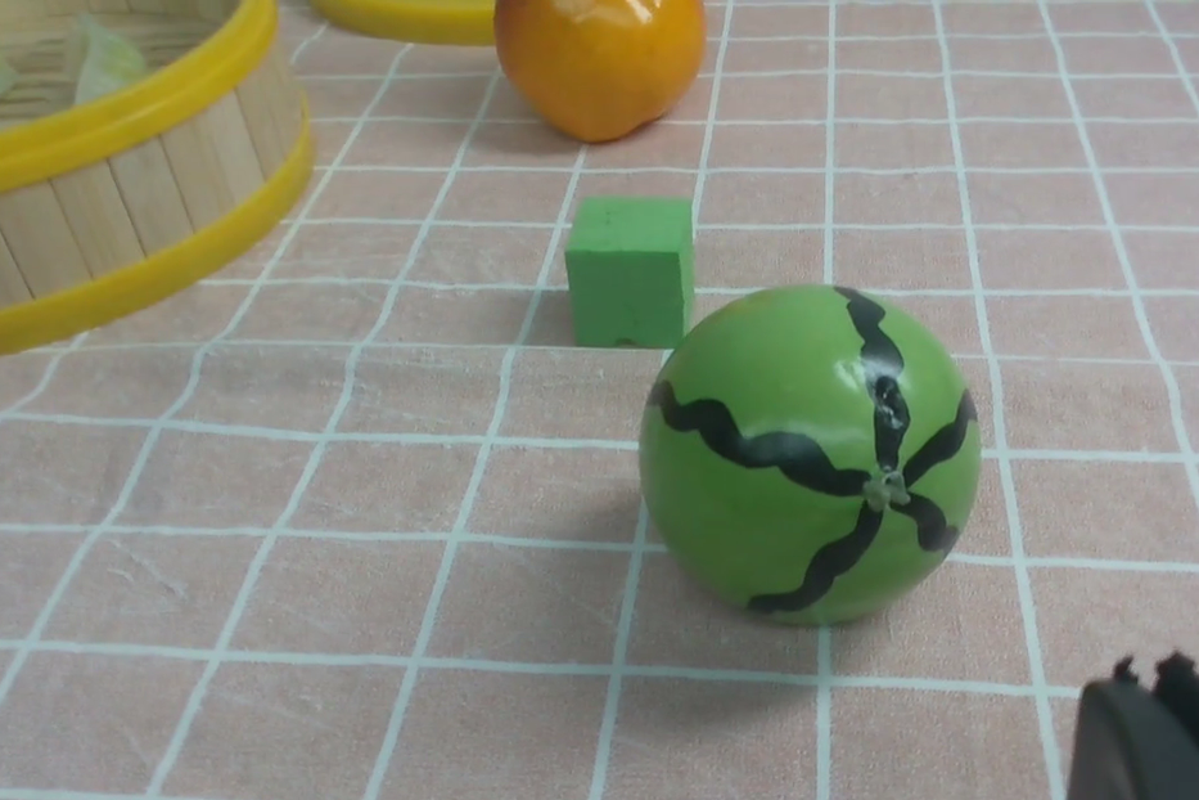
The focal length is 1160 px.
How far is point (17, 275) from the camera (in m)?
0.360
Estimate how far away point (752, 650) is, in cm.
27.3
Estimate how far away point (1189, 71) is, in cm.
47.8
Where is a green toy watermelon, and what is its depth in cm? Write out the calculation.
Position in the image: (810, 419)
Opposite edges: (658, 376), (961, 528)
Size in pixels = sqrt((961 - 658)^2 + (528 - 376)^2) = 339 px
True size: about 7.2 cm
Distance = focal length * true size / size in pixels = 1160 * 7.2 / 339 = 24.6 cm
